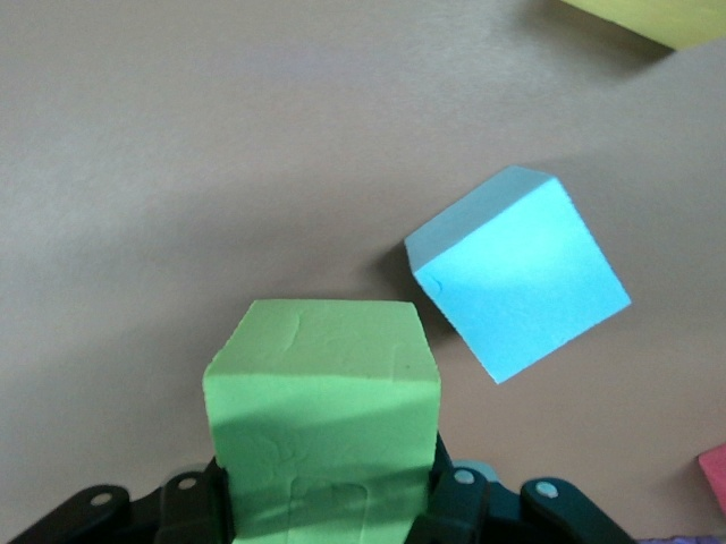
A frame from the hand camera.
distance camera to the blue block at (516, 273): 161 mm
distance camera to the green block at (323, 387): 106 mm
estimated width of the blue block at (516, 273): 60 mm
